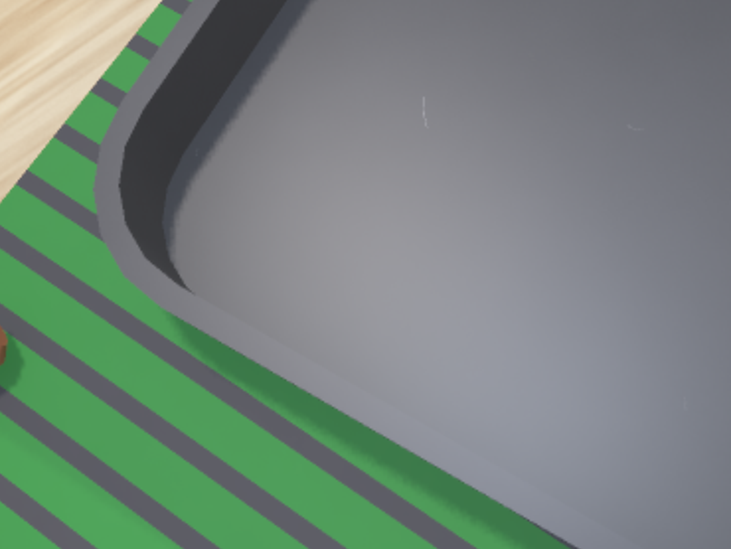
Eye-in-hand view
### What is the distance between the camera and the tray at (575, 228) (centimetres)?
16.0 centimetres

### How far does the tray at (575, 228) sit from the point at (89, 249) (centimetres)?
10.9 centimetres

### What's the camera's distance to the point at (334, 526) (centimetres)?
15.3 centimetres

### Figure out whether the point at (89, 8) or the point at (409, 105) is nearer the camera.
the point at (409, 105)

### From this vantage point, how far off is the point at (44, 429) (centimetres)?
16.8 centimetres

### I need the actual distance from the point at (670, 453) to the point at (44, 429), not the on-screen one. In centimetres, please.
13.1 centimetres

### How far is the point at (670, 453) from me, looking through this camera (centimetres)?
14.4 centimetres

